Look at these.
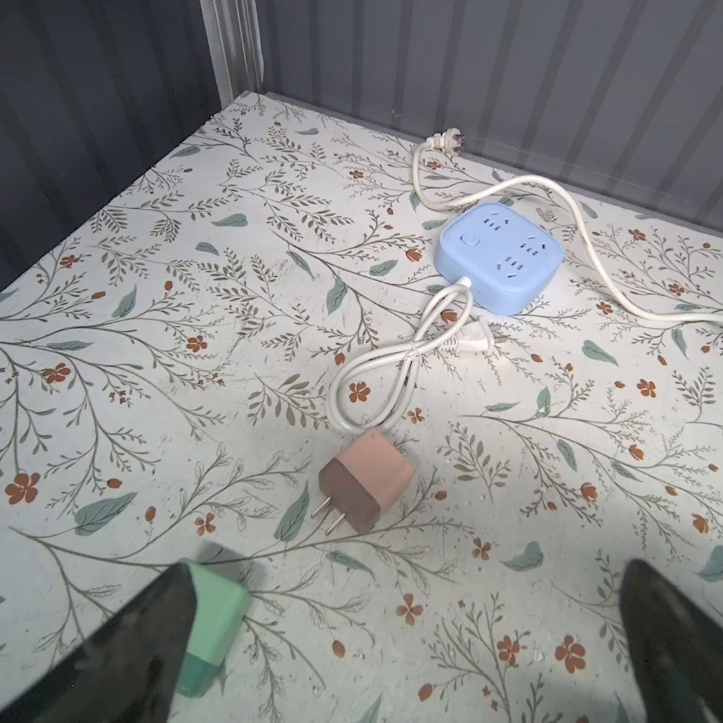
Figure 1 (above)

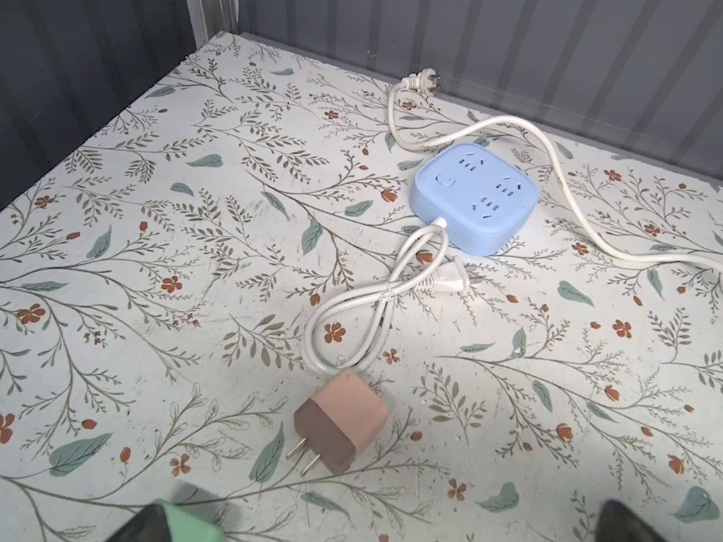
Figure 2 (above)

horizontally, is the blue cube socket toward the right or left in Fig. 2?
Right
